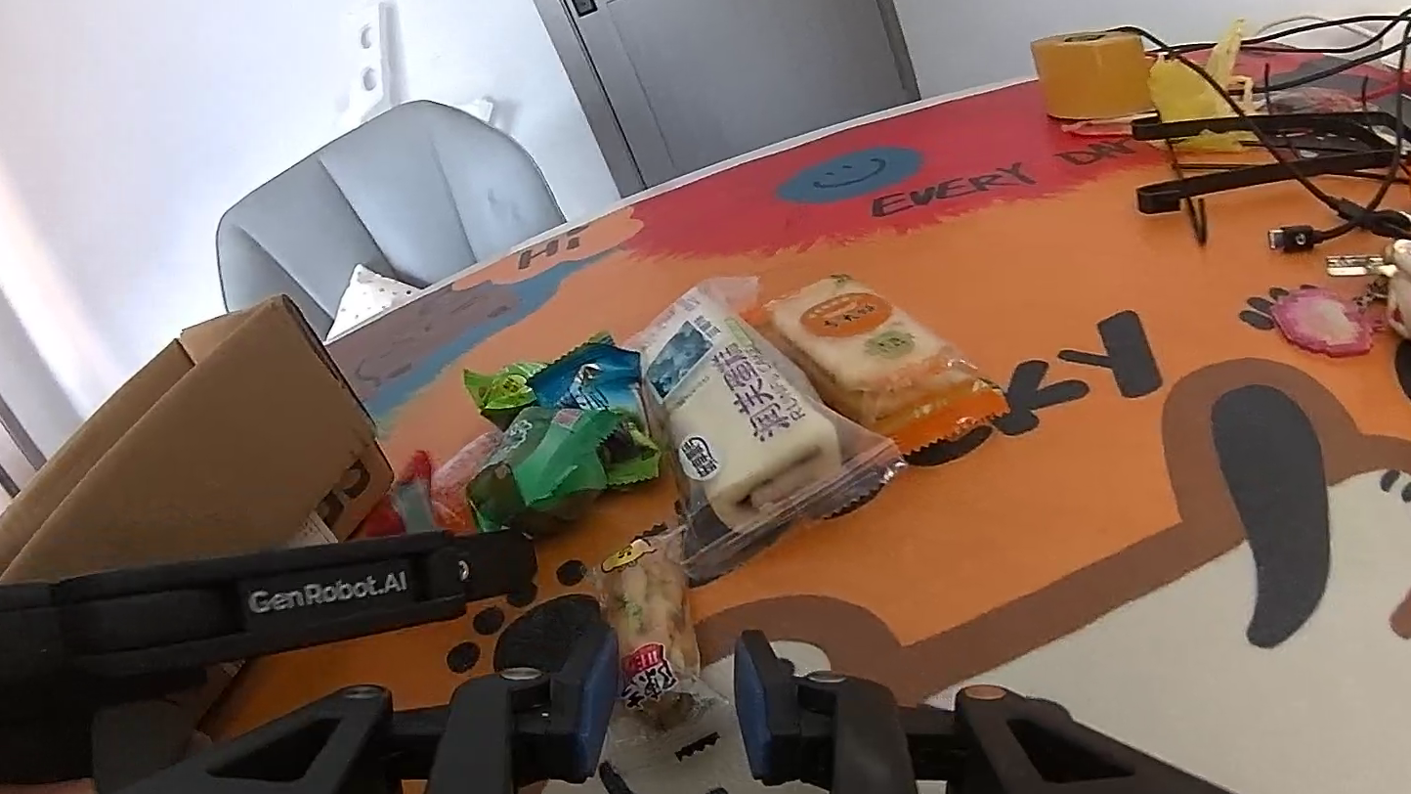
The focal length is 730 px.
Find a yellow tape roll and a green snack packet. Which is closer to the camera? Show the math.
Yellow tape roll: at (1092, 73), depth ≈ 34.8 cm
Green snack packet: at (544, 474), depth ≈ 21.4 cm
Comparison: 21.4 < 34.8
Answer: green snack packet
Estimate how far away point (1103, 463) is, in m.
0.179
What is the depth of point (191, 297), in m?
1.947
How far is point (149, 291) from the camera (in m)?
1.915
